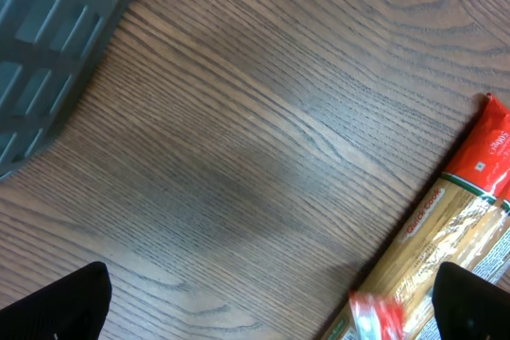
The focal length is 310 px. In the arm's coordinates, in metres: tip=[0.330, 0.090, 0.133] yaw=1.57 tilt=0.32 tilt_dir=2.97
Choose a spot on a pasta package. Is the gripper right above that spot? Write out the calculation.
Pasta package: pixel (475, 217)
Spot straight below the gripper: (256, 189)
Gap right in the image ≈ 0.150 m
Gap up in the image ≈ -0.013 m
Image right, in the arm's axes = (cos(yaw), sin(yaw)) = (cos(1.57), sin(1.57)) = (0.001, 1.000)
Image up, in the arm's axes = (-sin(yaw), cos(yaw)) = (-1.000, 0.001)
Move = gap right × image right + gap up × image up = 0.150 × (0.001, 1.000) + (-0.013) × (-1.000, 0.001) = (0.013, 0.150) m
Target = tip + move = (0.330, 0.090) + (0.013, 0.150) = (0.343, 0.240) m
Length of the move = √(0.013² + 0.150²) = 0.151 m
Lined up (within 0.02 m)? 0.151 ≥ 0.02, so no
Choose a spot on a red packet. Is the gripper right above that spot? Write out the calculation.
Red packet: pixel (371, 312)
Spot straight below the gripper: (256, 189)
Gap right in the image ≈ 0.086 m
Gap up in the image ≈ -0.089 m
Image right, in the arm's axes = (cos(yaw), sin(yaw)) = (cos(1.57), sin(1.57)) = (0.001, 1.000)
Image up, in the arm's axes = (-sin(yaw), cos(yaw)) = (-1.000, 0.001)
Move = gap right × image right + gap up × image up = 0.086 × (0.001, 1.000) + (-0.089) × (-1.000, 0.001) = (0.089, 0.086) m
Target = tip + move = (0.330, 0.090) + (0.089, 0.086) = (0.419, 0.176) m
Length of the move = √(0.089² + 0.086²) = 0.124 m
Lined up (within 0.02 m)? 0.124 ≥ 0.02, so no
